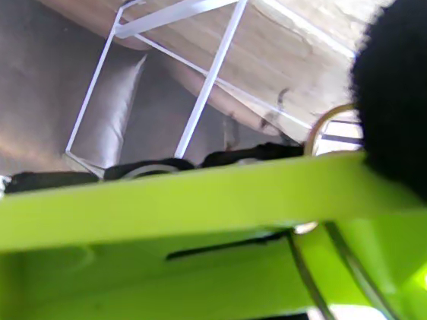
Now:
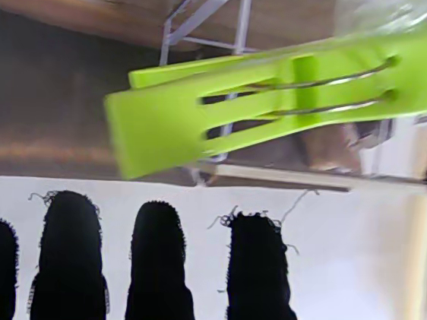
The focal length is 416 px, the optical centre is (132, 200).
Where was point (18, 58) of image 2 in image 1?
out of view
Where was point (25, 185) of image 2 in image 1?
out of view
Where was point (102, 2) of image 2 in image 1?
out of view
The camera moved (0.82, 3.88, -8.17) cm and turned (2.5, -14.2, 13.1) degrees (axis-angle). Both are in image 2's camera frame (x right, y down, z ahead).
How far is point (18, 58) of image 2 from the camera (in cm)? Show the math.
Same point in image 1: out of view, so can't triangulate
Depth by eye: about 48.4 cm
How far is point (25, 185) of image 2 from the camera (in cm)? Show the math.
Same point in image 1: out of view, so can't triangulate
Depth by eye: about 49.0 cm
